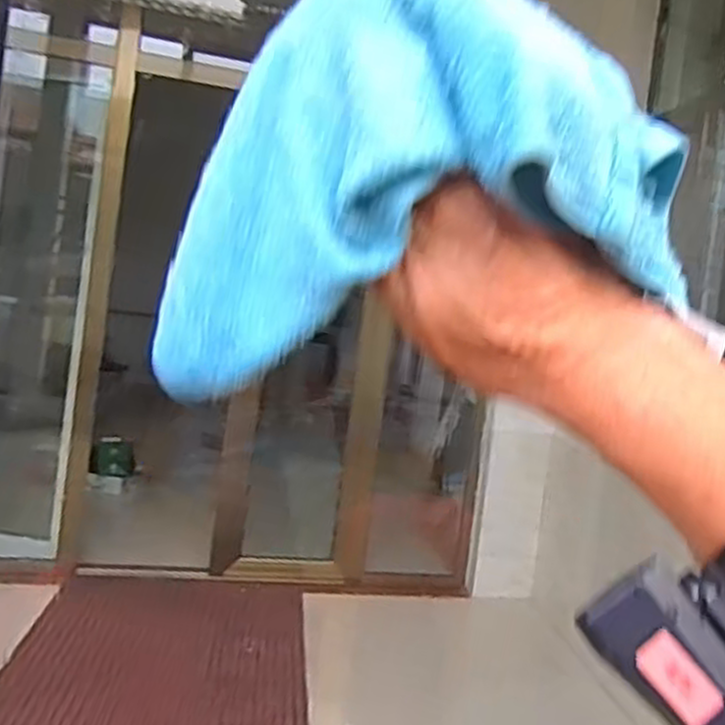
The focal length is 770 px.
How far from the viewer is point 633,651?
0.227m

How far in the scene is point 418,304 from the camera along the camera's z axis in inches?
10.52

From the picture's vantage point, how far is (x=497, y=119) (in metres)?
0.234

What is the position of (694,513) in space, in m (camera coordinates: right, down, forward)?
(0.103, 0.046, 0.229)

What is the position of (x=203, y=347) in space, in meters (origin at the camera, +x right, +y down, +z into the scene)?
(-0.052, -0.006, 0.270)

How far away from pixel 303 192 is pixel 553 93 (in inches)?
3.50

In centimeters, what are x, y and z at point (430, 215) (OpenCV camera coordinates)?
(2.5, -5.2, 26.6)

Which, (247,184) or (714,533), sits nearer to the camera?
(714,533)

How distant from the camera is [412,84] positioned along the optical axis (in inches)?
9.96

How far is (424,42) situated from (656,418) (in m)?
0.148

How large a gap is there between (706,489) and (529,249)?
0.326ft

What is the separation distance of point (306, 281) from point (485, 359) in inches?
2.65

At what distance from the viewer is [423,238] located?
0.881 ft

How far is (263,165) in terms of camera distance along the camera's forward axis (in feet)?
0.886

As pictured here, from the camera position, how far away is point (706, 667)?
22.0 cm

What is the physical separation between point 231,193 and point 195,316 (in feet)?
0.143

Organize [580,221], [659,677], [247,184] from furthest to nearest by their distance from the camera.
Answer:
[247,184] → [580,221] → [659,677]

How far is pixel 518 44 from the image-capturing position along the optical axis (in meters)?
0.234

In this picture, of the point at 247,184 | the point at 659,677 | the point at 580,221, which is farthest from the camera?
the point at 247,184

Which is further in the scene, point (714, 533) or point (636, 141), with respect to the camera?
point (636, 141)

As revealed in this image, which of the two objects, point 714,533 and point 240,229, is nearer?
point 714,533

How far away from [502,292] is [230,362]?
0.316 ft

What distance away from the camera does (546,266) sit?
0.265m
